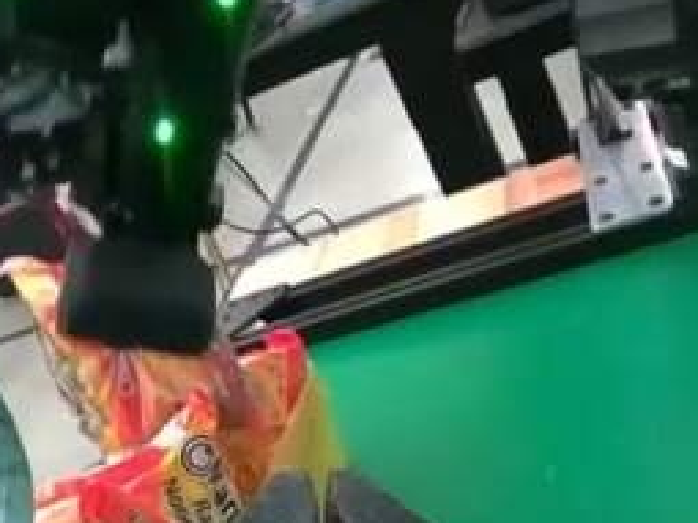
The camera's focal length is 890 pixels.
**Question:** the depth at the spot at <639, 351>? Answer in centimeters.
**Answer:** roughly 50.1 cm

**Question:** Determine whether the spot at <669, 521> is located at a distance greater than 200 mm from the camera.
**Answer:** yes

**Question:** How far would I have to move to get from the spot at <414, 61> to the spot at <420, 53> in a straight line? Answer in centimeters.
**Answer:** roughly 1.0 cm

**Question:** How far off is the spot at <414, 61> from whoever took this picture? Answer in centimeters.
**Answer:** roughly 99.7 cm

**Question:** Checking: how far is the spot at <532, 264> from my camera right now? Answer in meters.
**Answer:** roughly 0.609 m

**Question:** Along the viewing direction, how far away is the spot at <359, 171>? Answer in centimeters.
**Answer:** roughly 343.5 cm

